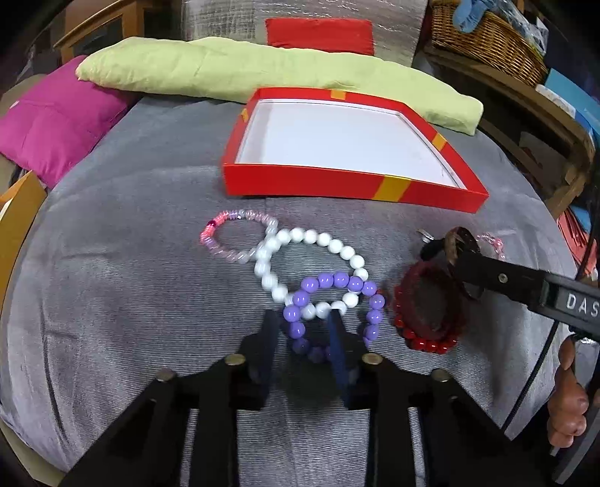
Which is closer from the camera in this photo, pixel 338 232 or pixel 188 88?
pixel 338 232

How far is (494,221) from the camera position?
0.652 ft

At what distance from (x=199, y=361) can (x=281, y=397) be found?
0.048 meters

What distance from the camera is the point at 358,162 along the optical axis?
0.215 meters

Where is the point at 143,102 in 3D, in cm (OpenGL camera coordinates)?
(-30.6, 30.3, -29.5)

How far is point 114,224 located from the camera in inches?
6.11

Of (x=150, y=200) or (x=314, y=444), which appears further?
(x=150, y=200)

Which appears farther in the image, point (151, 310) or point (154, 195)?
point (154, 195)

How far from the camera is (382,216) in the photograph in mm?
178

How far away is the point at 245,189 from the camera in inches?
6.65

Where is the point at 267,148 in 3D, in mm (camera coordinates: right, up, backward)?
(-34, 114, -220)

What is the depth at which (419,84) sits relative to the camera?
341 mm

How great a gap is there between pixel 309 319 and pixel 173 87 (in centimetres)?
41.2

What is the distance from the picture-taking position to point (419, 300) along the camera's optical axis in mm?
135

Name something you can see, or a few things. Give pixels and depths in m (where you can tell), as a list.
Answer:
- empty red box [300,184]: 0.170 m
- purple bead bracelet [334,281]
- magenta cushion [53,120]
- long green cushion [263,71]: 0.282 m
- white bead bracelet [311,238]
- wicker basket [488,38]

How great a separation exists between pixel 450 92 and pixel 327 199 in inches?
19.01

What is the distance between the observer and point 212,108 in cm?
30.3
